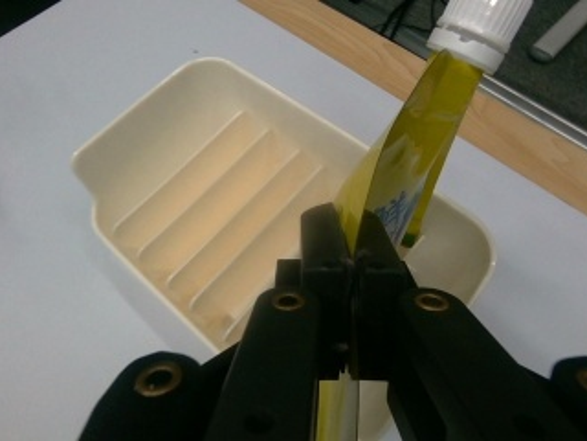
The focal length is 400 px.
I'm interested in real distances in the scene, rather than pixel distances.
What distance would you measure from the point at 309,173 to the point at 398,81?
0.192 metres

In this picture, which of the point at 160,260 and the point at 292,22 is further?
the point at 292,22

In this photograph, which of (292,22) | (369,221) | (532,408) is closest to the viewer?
(532,408)

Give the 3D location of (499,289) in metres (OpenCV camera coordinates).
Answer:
(0.153, 0.051, 0.294)

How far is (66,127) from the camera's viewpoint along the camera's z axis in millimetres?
378

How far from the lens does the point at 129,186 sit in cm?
28.5

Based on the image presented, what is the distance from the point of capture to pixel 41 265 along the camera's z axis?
318 mm

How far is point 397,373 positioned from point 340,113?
322mm

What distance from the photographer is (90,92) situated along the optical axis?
39.6cm

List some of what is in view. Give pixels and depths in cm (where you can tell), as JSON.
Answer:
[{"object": "cream ribbed tray", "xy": [184, 193], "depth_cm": 28.1}, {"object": "yellow pouch", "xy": [408, 157]}]

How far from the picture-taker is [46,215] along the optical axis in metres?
0.337

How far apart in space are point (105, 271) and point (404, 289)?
29.0 cm

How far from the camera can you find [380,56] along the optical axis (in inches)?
16.74

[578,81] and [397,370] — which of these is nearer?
[397,370]

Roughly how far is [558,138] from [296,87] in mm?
253

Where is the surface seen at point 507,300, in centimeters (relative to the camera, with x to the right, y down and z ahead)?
(15.7, 5.9, 29.0)

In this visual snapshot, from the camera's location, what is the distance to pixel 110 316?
297 mm

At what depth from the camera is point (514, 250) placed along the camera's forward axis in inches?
12.04
